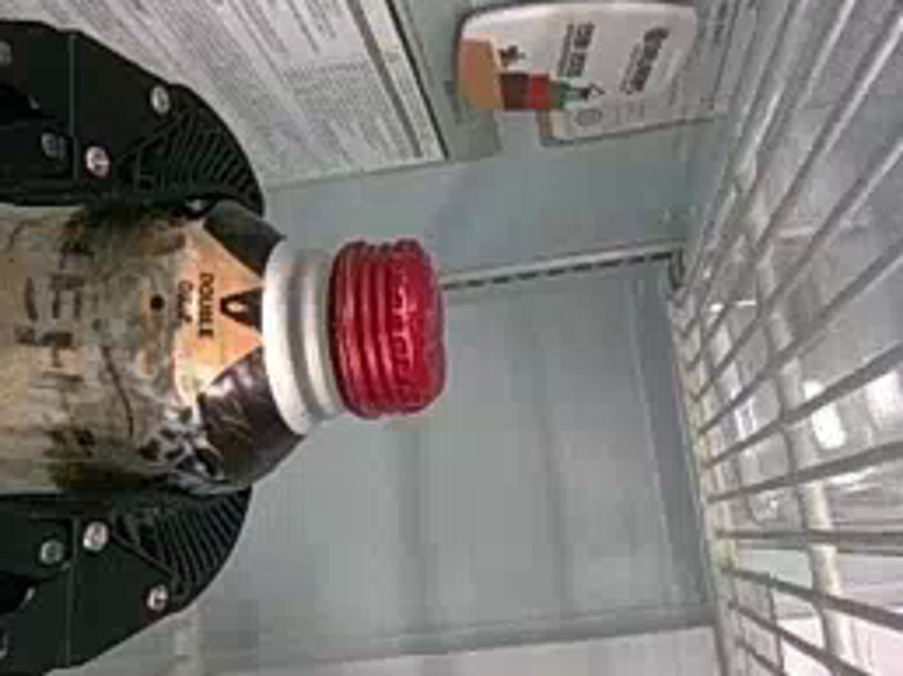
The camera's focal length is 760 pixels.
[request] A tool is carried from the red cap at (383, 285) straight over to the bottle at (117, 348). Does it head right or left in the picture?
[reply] left
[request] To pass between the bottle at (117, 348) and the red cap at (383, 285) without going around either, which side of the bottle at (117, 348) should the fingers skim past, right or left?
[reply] right
